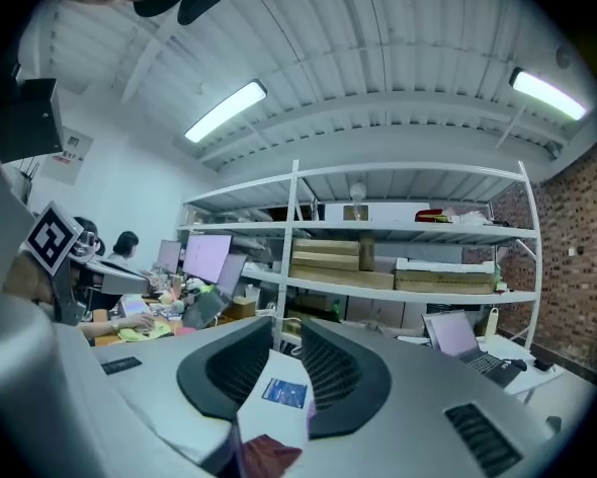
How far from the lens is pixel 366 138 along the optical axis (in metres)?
2.010

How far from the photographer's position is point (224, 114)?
1.449 m

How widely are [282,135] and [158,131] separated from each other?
2.474 meters

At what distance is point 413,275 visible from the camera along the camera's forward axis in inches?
36.94

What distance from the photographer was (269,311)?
1.159 m

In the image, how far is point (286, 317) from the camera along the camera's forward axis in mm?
1230

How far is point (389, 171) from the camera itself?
1.150 metres

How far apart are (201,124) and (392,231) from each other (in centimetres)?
256.4

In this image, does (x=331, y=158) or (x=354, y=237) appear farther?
(x=331, y=158)

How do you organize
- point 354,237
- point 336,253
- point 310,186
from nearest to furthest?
point 336,253 → point 354,237 → point 310,186

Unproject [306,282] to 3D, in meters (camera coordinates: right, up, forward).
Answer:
(0.061, -0.334, 1.154)

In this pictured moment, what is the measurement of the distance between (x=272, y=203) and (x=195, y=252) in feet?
4.248

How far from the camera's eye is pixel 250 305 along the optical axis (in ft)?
3.267

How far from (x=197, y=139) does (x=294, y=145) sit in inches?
64.35

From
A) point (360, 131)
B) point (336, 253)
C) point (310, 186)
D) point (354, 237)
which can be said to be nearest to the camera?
point (336, 253)

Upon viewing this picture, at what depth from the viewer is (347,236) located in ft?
4.617

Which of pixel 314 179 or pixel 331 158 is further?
pixel 331 158

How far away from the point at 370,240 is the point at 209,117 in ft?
7.683

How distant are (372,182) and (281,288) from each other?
1.294 metres

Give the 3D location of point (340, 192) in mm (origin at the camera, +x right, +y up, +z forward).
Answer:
(484, 525, 1685)

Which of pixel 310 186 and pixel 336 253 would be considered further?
pixel 310 186

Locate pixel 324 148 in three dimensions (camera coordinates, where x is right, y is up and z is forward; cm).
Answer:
(44.3, 148.4, 228.8)

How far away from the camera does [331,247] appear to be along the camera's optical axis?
1.179 metres
